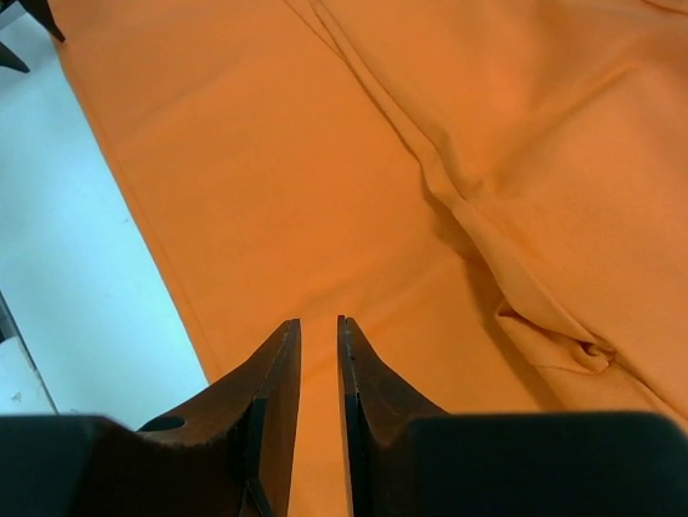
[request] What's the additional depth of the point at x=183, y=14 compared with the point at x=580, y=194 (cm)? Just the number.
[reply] 18.2
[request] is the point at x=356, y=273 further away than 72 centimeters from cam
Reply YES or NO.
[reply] NO
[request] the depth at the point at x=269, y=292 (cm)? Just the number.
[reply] 34.4
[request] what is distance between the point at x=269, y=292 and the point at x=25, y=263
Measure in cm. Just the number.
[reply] 21.6
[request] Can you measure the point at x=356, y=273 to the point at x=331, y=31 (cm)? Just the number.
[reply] 23.0
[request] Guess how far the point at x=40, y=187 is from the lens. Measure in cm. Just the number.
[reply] 42.7
